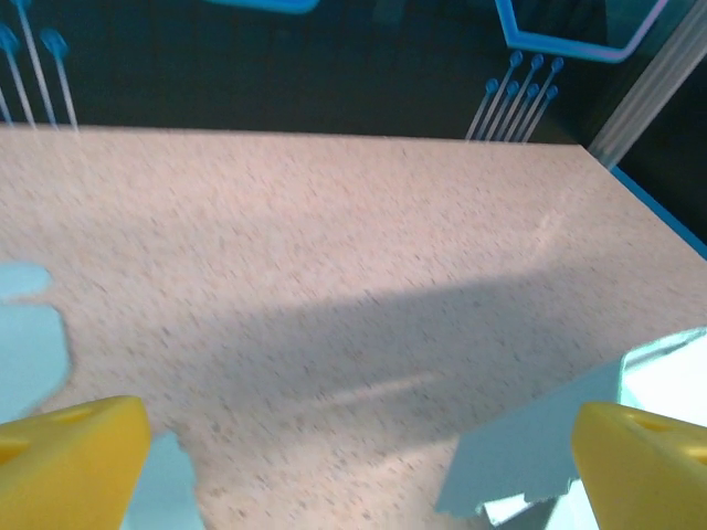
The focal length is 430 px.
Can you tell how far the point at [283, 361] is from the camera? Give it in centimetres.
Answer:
~32.3cm
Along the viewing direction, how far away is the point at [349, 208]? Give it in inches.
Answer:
~18.3in
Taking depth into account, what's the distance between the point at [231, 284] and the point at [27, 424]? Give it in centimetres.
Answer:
~28.6cm
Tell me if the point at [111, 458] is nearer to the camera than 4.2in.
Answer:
yes
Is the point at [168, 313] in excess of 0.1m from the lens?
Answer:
yes
